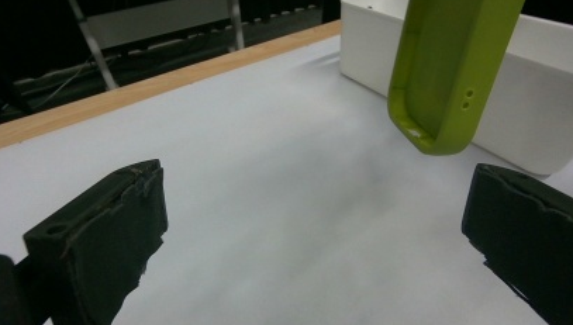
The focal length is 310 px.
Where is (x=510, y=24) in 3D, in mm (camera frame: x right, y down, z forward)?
(75, -46, 102)

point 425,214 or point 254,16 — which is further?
point 254,16

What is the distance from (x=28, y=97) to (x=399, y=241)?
206.2cm

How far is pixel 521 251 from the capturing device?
2.88 inches

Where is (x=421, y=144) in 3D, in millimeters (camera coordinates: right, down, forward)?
(63, -9, 142)

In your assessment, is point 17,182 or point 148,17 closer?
point 17,182

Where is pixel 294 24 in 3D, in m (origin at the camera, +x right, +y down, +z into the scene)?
(0.065, -1.067, 2.360)

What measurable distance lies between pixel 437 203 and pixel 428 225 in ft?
0.085

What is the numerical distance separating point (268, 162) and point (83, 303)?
0.239 meters

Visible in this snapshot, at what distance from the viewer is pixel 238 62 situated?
495mm

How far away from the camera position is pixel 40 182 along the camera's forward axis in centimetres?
28.1

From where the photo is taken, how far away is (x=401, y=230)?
0.766 feet

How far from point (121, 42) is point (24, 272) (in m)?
1.762

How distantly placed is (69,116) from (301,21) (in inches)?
90.28

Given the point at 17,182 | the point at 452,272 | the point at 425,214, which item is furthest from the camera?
the point at 17,182

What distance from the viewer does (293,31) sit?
7.400 ft

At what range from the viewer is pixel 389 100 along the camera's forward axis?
18.7 cm

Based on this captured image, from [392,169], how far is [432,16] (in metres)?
0.152

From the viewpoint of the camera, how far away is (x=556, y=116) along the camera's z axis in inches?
9.09

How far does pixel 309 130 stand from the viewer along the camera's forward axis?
0.328 meters

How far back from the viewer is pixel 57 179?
28.3 cm

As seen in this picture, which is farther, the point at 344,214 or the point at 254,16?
the point at 254,16

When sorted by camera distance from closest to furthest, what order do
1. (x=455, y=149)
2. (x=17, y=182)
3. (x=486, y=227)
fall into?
(x=486, y=227) → (x=455, y=149) → (x=17, y=182)
